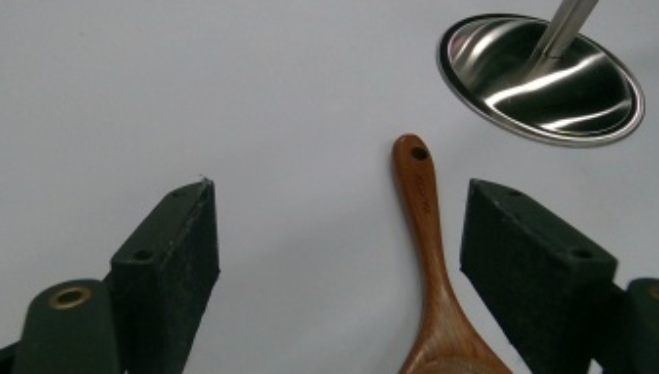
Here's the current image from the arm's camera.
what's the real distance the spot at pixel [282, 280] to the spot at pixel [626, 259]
18.2 centimeters
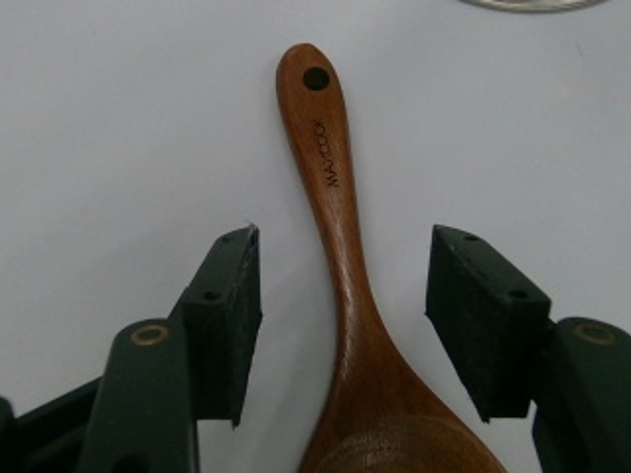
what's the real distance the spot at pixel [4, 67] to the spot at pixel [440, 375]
19.9 centimeters
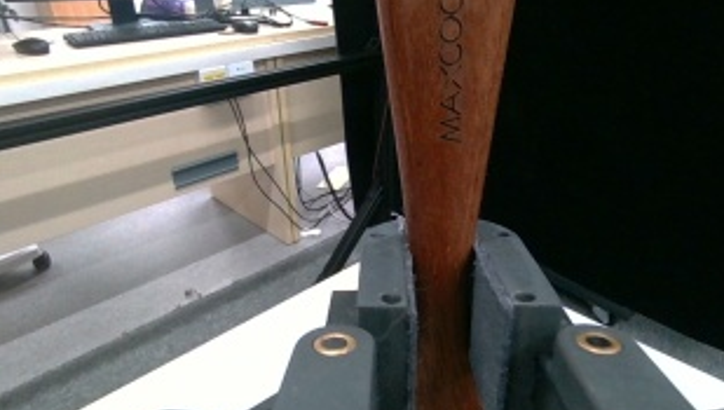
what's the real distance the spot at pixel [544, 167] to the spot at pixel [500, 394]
105.7 centimeters
